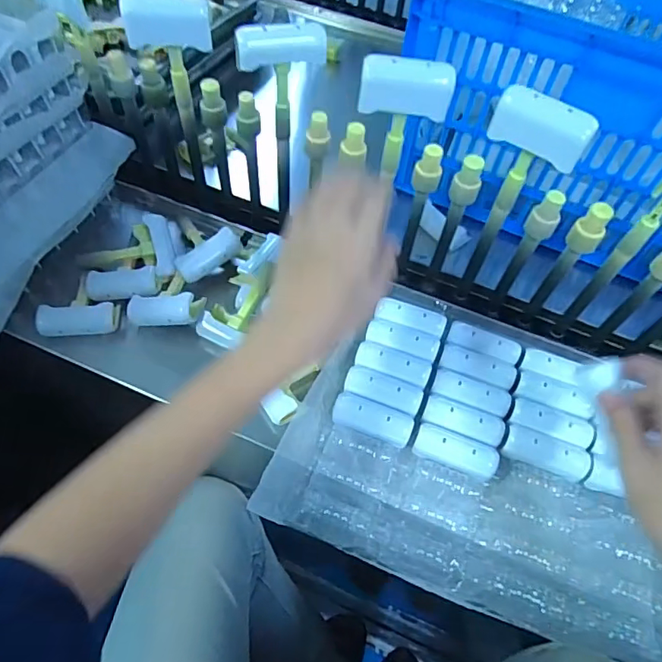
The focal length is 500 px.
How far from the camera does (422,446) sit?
473 mm

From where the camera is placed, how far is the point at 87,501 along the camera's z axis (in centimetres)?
30.5

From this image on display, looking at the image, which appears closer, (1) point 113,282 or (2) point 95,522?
(2) point 95,522

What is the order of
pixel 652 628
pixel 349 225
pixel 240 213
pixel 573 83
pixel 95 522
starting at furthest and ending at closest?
pixel 240 213 → pixel 573 83 → pixel 652 628 → pixel 349 225 → pixel 95 522

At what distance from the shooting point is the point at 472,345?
0.527 m

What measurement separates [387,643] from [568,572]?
0.847 m

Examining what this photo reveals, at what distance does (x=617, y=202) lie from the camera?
1.938ft

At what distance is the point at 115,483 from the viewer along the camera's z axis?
1.042 ft

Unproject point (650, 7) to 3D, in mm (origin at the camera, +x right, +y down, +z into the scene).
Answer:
(440, -445, 694)

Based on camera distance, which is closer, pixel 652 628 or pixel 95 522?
pixel 95 522

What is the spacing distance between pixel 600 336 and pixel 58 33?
25.17 inches

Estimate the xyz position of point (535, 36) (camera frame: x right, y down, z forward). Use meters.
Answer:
(0.203, -0.293, 0.501)

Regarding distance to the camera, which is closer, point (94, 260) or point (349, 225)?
point (349, 225)

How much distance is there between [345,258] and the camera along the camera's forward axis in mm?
359

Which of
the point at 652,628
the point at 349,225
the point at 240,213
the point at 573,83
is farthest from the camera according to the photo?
the point at 240,213

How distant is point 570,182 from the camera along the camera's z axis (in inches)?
23.69

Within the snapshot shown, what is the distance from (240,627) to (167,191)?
0.516 m

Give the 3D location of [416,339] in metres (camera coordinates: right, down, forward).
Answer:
(0.089, 0.009, 0.524)

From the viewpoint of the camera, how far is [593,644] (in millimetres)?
441

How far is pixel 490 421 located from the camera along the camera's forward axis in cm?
48.0

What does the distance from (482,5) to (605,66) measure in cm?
13.5

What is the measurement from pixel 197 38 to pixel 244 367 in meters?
0.313

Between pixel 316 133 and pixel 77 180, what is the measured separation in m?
0.279
